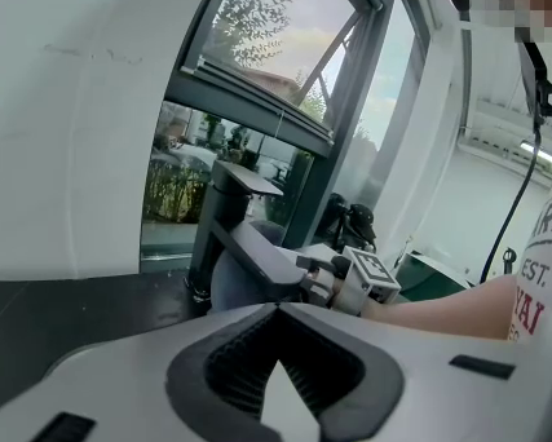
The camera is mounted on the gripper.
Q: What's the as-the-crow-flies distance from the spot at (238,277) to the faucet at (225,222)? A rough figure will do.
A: around 62 mm
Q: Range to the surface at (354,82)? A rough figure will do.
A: around 769 mm
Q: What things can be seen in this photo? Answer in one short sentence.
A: There is a gripper, a dark faucet-like fixture, a window with plants outside, a person's arm, a white block with a black-and-white marker, and a hanging black cable.
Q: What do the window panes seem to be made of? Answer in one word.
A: Glass
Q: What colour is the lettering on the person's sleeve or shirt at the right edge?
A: The clearest lettering on it is red.
